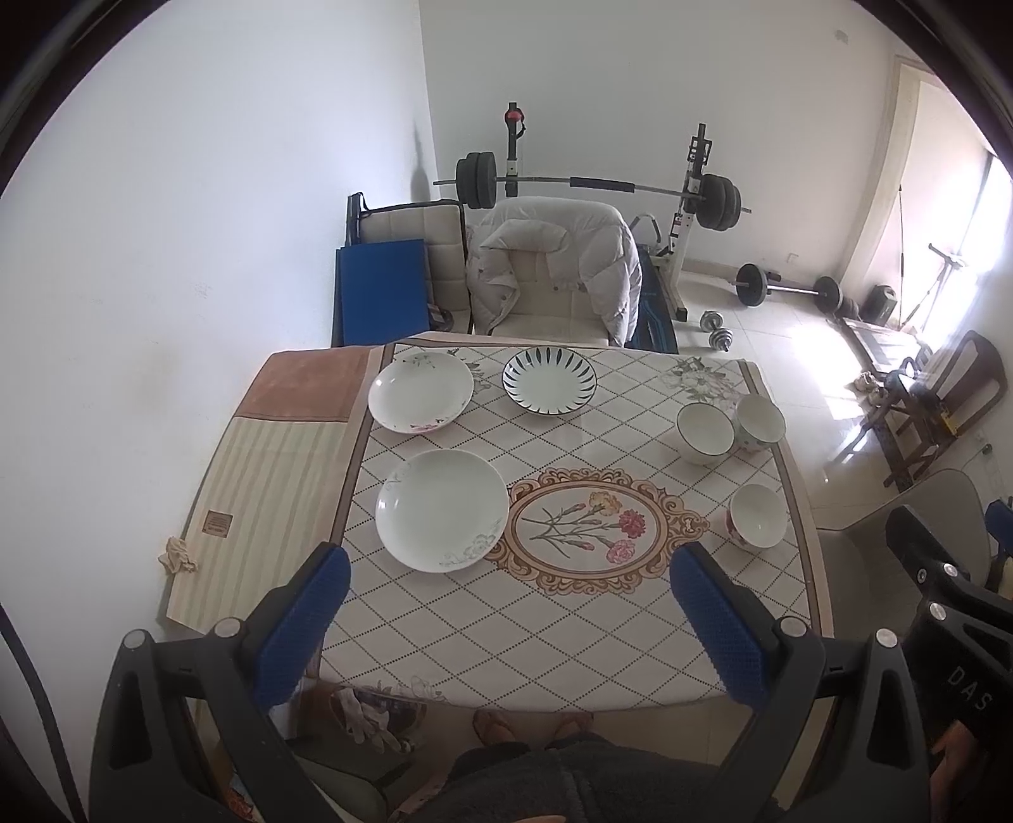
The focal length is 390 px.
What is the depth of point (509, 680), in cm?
44.0
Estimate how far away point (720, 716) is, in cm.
85.7
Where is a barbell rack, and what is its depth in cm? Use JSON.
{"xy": [680, 237], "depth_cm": 186.4}
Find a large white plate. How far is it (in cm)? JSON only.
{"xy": [441, 508], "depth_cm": 59.7}
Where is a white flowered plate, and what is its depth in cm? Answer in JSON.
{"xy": [420, 391], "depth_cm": 74.5}
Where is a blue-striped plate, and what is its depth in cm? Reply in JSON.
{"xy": [549, 381], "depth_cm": 74.7}
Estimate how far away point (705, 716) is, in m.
0.87
